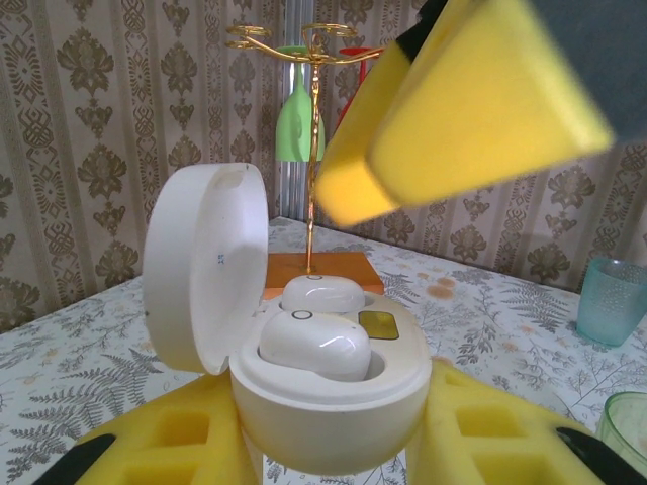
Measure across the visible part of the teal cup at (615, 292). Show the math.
Physical span ≈ 11.3 cm
Endpoints: (605, 345), (622, 261)
Apparent span = √((622 − 605)² + (345 − 261)²) = 86 px
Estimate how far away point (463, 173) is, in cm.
7.3
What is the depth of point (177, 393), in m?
0.073
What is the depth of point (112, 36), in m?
0.492
